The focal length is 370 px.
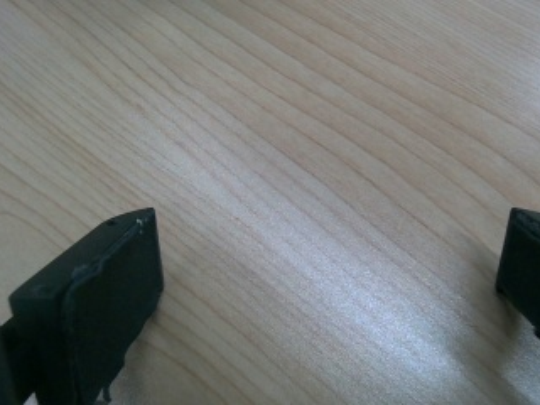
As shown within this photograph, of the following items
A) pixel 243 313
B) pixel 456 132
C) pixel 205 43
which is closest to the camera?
pixel 243 313

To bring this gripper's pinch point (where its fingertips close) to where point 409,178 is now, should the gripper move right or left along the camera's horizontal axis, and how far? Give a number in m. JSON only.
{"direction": "right", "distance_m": 0.026}

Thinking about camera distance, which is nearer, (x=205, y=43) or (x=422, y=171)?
(x=422, y=171)

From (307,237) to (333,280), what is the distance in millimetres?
14

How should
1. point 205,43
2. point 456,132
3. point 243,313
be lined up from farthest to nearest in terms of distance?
1. point 205,43
2. point 456,132
3. point 243,313

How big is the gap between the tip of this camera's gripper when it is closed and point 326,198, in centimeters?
0.8

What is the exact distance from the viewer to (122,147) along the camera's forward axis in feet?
0.406

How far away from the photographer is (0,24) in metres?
0.157

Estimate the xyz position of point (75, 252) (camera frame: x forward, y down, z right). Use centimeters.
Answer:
(6.6, 0.9, -3.4)

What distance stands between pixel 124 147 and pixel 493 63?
13.6 cm

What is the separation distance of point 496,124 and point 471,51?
3.5cm

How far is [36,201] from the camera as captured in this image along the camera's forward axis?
11.7cm

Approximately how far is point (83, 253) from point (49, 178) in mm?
68

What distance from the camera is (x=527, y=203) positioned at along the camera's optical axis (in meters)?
0.104

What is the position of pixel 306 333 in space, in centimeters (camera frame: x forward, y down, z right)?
(9.3, 3.3, 0.9)

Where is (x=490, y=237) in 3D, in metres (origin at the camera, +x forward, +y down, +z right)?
(0.101, 0.010, 0.063)

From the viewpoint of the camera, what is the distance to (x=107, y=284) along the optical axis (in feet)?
0.211

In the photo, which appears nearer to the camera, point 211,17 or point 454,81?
point 454,81

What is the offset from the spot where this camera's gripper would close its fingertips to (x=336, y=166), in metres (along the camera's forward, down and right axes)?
(0.003, -0.018, 0.004)

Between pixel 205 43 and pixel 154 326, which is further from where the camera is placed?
pixel 205 43

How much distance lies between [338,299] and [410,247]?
0.026m

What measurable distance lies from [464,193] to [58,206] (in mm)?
123

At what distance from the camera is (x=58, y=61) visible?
0.145 meters

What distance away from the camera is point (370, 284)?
0.319ft

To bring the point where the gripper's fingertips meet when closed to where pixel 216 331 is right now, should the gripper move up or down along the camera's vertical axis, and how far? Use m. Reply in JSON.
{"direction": "down", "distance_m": 0.027}

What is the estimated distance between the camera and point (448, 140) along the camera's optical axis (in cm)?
11.6

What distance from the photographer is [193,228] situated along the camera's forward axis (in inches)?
4.28
